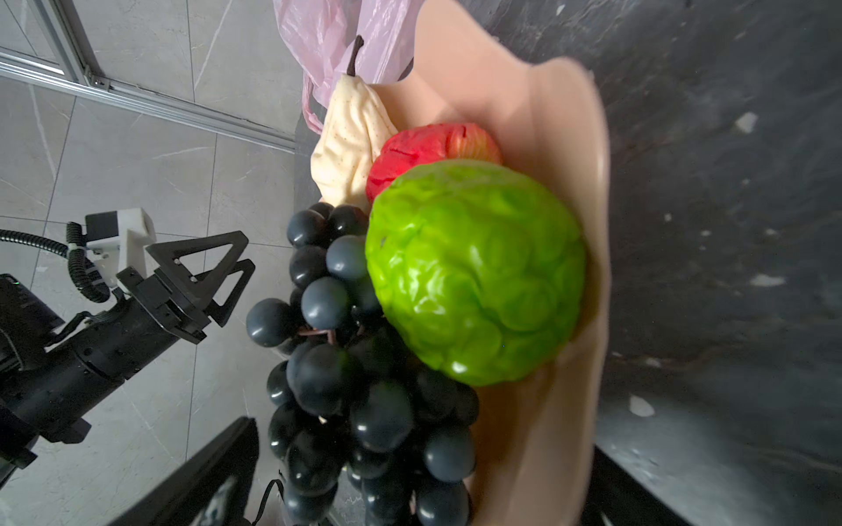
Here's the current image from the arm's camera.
For the TCP to aim directly at the pink plastic bag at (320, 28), the required in-plane correction is 83 millimeters to the left and 155 millimeters up.
The fingertips would draw level with the pink plastic bag after a forward move of 324 millimeters.
Measured sideways from the fingers, the position of the peach plate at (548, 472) is 35 millimeters to the right.
